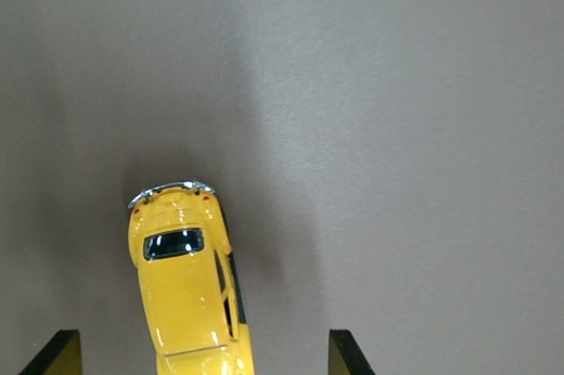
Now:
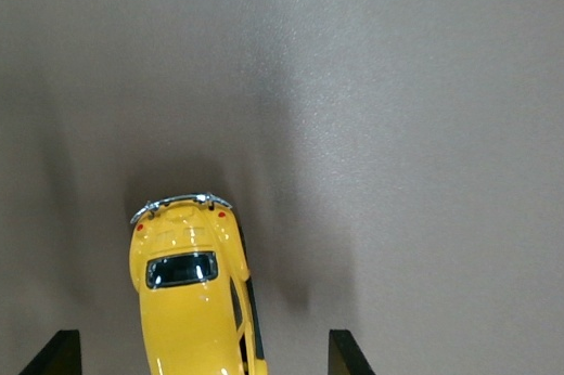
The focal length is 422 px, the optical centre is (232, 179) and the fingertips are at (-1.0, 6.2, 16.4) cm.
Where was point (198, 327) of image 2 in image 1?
[189, 290]
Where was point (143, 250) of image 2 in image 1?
[140, 230]
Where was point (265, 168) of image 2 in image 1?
[241, 158]
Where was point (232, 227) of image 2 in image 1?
[215, 208]
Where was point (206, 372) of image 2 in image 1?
[197, 328]
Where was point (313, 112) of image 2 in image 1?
[282, 110]
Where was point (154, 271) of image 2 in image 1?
[150, 246]
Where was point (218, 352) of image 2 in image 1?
[206, 312]
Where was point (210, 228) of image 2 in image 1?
[197, 209]
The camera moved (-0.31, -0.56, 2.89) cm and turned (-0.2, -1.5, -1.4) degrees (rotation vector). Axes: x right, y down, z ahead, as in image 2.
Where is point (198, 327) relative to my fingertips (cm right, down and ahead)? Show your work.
In image 1: (189, 290)
Lens distortion: small
Corrected for the turn = (189, 290) rotated by (0.2, 1.5, 1.4) degrees = (197, 287)
Parallax in y = 287 - 327 = -40 px
Pixels from centre = 287 - 179 = 108 px
Depth = (focal length * move down - pixels from centre * move ahead) / parallax = (422 * (-0.56) - 108 * 2.89) / (-40) = (-236.32 - 312.12) / (-40) = -548.44 / (-40) = 13.7 cm
Right of the camera = (x - centre x) * depth / focal length = (198 - 232) * 13.7 / 422 = -1.1 cm
Down from the camera = (y - centre y) * depth / focal length = (327 - 179) * 13.7 / 422 = 4.8 cm
Offset = (right, down, depth) - fingertips = (-1.1, 4.8, 13.7) - (-1.0, 6.2, 16.4) = (-0.1, -1.4, -2.7) cm
If I closed now, would that point be between the fingertips? maybe
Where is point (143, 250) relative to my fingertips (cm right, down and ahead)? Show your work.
In image 1: (140, 230)
Lens distortion: small
Corrected for the turn = (140, 230) rotated by (0.2, 1.5, 1.4) degrees = (150, 226)
Parallax in y = 226 - 250 = -24 px
Pixels from centre = 226 - 179 = 47 px
Depth = (focal length * move down - pixels from centre * move ahead) / parallax = (422 * (-0.56) - 47 * 2.89) / (-24) = (-236.32 - 135.83) / (-24) = -372.15 / (-24) = 15.5 cm
Right of the camera = (x - centre x) * depth / focal length = (143 - 232) * 15.5 / 422 = -3.3 cm
Down from the camera = (y - centre y) * depth / focal length = (250 - 179) * 15.5 / 422 = 2.6 cm
Offset = (right, down, depth) - fingertips = (-3.3, 2.6, 15.5) - (-1.0, 6.2, 16.4) = (-2.3, -3.6, -0.9) cm
If I closed now, would that point be between the fingertips? no
